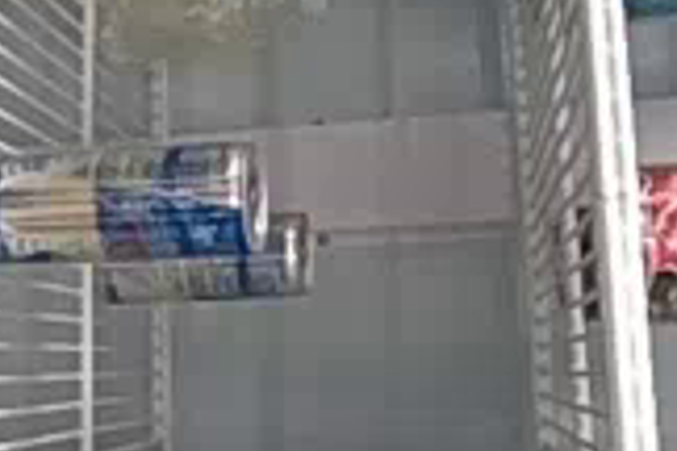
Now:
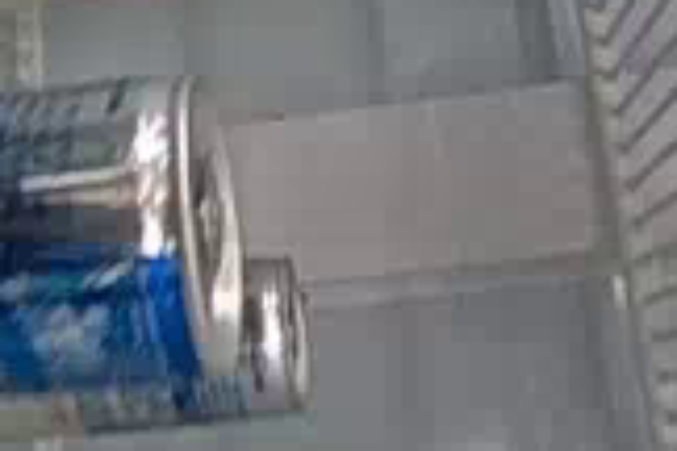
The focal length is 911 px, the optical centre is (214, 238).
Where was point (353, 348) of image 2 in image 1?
[356, 271]
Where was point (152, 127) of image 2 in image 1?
[234, 163]
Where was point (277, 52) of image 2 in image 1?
[321, 77]
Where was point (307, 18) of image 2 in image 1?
[342, 56]
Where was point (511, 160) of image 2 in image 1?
[462, 158]
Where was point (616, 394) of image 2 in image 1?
[517, 308]
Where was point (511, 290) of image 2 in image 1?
[458, 240]
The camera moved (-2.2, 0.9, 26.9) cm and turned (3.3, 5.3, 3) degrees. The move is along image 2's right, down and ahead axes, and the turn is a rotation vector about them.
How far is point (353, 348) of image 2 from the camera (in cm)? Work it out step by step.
In image 1: (356, 271)
Lens distortion: small
Corrected for the turn = (356, 271) rotated by (-3.3, -5.3, -3) degrees = (274, 318)
Shift in x = 274 − 353 = -79 px
Pixels from centre = 274 − 214 = 60 px
Depth = (focal length × move right − pixels from centre × move ahead) / shift = (911 × (-2.2) − 60 × 26.9) / (-79) = (-2004.2 − 1614) / (-79) = -3618.2 / (-79) = 45.8 cm
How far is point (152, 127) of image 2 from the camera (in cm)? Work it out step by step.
In image 1: (234, 163)
Lens distortion: small
Corrected for the turn = (234, 163) rotated by (-3.3, -5.3, -3) degrees = (147, 217)
Shift in y = 217 − 127 = 90 px
Pixels from centre = 217 − 238 = -21 px
Depth = (focal length × move down − pixels from centre × move ahead) / shift = (911 × 0.9 − (-21) × 26.9) / 90 = (819.9 − (-564.9)) / 90 = 1384.8 / 90 = 15.4 cm
